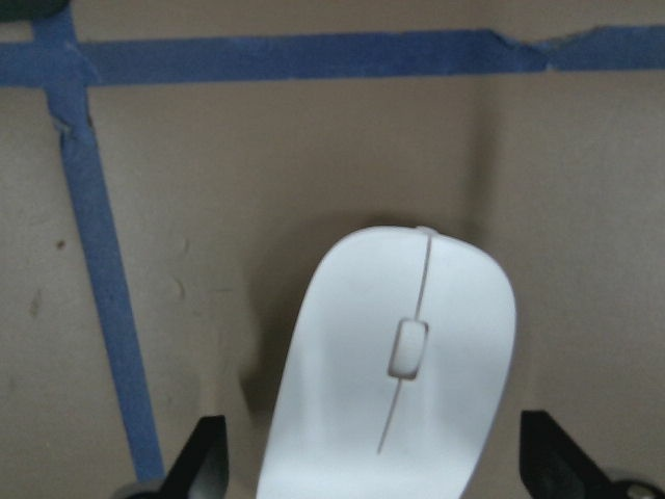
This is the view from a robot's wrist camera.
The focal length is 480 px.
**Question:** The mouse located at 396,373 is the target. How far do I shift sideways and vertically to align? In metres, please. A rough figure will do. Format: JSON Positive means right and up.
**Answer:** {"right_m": 0.00, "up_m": 0.03}

